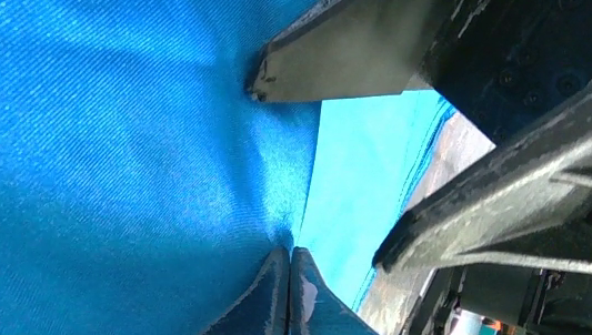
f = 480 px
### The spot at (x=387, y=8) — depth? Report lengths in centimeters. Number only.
12.2

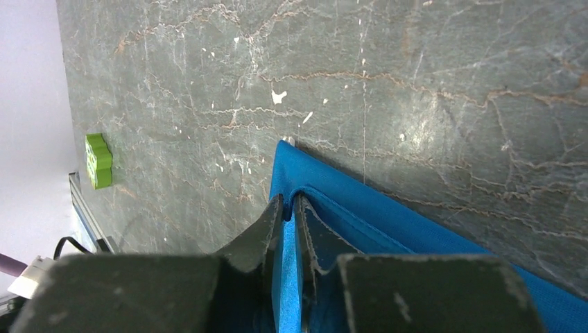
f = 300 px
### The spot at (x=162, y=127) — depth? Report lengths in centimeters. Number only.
26.3

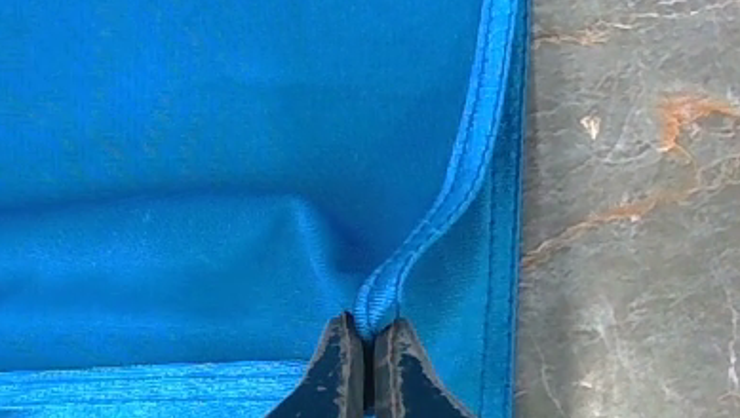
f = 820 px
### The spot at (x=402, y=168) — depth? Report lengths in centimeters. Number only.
18.5

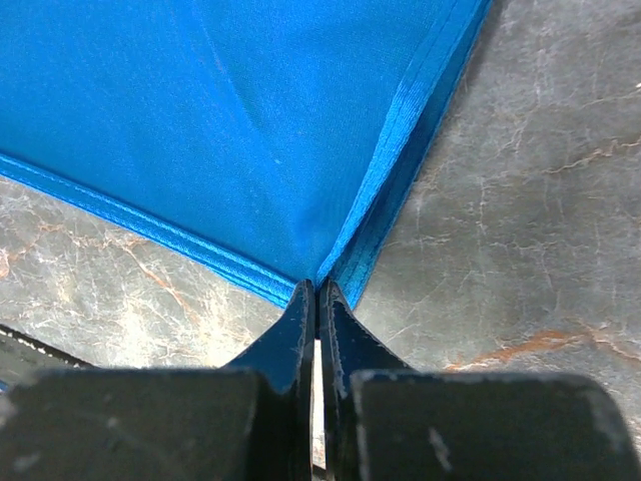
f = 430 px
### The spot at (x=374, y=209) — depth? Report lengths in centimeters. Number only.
14.9

